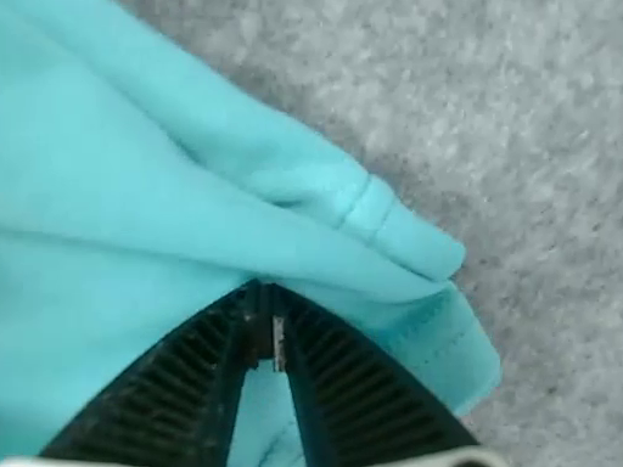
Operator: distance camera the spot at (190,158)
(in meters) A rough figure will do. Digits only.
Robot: 0.11
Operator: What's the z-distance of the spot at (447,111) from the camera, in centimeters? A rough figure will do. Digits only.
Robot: 11
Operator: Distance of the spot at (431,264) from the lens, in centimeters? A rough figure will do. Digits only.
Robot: 12
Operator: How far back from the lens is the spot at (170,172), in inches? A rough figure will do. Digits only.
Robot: 4
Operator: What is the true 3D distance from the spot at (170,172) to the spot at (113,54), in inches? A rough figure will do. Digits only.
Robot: 1
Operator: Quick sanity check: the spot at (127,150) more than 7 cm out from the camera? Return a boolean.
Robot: true
